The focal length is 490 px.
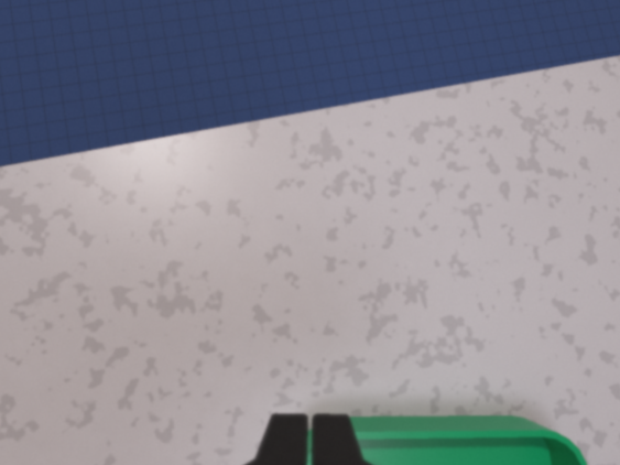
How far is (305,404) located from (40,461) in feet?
0.36

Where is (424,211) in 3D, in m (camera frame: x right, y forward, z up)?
(0.054, 0.229, 0.010)

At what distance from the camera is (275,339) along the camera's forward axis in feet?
0.70

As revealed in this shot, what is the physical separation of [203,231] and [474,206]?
127 millimetres

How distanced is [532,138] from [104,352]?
0.728 ft

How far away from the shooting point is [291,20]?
23.8 centimetres

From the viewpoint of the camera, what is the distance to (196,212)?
0.22m

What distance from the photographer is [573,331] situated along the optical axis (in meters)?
0.23

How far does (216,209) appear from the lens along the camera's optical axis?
0.723 ft

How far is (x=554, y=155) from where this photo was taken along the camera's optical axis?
23.9cm

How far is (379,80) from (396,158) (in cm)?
4.0

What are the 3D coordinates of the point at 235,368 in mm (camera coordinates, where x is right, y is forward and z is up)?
(-32, 211, -58)

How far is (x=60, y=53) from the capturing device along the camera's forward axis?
0.739 ft

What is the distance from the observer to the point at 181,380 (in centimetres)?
20.9

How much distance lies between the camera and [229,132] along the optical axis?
0.741 ft

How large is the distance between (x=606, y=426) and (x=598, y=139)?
138 millimetres

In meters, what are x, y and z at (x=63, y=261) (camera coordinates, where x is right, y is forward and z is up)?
(-0.106, 0.211, -0.012)
